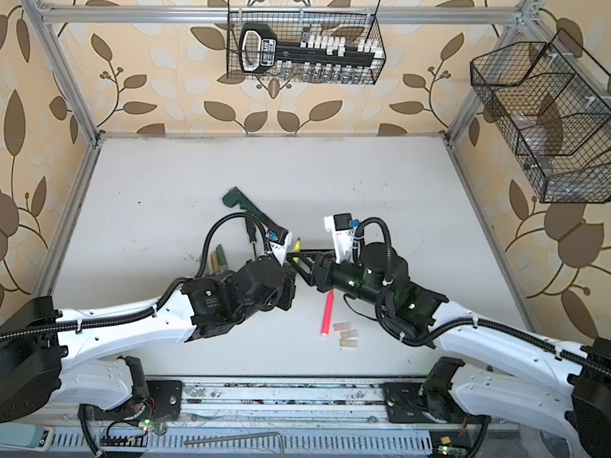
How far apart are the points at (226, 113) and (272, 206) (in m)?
0.350
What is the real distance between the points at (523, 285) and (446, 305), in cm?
53.9
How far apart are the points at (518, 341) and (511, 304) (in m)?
0.483
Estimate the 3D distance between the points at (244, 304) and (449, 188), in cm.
80.2
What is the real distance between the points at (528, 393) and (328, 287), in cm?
31.4
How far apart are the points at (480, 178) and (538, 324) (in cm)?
42.9
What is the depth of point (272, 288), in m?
0.573
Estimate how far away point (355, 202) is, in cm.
106.4
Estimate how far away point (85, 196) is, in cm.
109.3
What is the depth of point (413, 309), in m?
0.604
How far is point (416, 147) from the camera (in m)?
1.191
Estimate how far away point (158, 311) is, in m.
0.510
